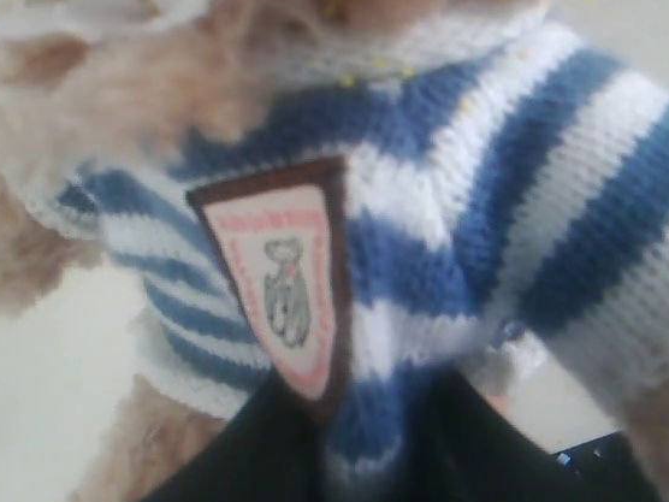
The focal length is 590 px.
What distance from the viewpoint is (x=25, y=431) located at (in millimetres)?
350

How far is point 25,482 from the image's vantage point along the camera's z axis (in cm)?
37.0

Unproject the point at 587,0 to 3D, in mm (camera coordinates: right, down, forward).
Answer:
(95, -93, 216)

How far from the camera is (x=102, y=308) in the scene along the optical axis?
0.996 feet

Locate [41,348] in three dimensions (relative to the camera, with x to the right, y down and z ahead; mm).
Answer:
(-153, 50, 320)

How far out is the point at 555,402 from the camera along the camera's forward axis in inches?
11.53

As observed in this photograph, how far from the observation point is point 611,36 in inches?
8.65

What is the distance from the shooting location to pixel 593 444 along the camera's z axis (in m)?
0.30

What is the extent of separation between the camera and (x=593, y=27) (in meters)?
0.22

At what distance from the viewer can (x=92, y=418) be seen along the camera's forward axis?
1.112 feet
